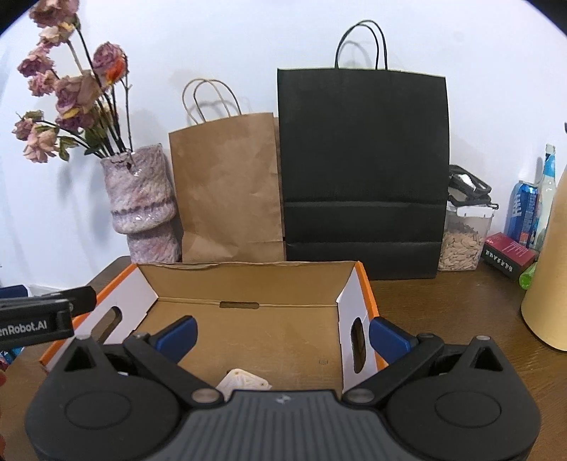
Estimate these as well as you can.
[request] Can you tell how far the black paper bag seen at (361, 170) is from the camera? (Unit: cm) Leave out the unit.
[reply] 34.4
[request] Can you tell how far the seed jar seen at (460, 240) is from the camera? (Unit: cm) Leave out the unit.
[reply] 37.3
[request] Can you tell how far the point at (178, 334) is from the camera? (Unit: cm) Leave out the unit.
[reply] 10.4
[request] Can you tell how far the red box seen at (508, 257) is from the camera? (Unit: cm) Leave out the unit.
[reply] 35.5
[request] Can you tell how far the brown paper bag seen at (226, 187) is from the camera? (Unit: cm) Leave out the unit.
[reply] 42.0
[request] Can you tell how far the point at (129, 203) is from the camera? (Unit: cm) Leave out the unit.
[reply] 39.0
